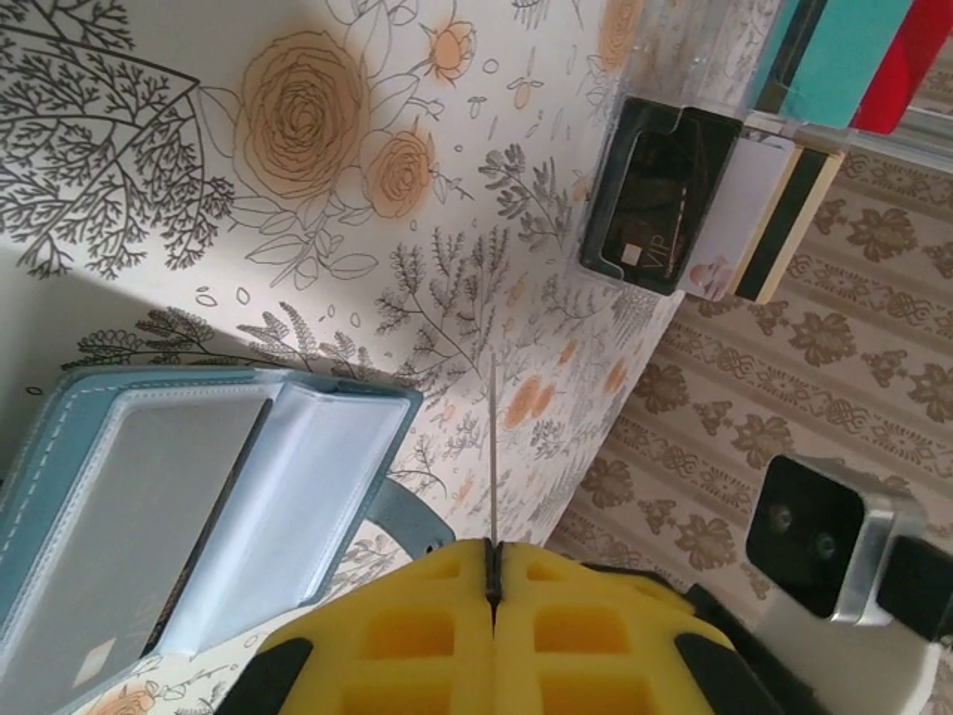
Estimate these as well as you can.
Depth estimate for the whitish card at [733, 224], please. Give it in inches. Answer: 12.1 inches
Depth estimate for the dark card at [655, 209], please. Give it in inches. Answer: 11.7 inches
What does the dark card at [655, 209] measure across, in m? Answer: 0.056 meters
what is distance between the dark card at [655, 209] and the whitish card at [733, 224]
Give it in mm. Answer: 45 millimeters
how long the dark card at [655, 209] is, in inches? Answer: 3.6 inches
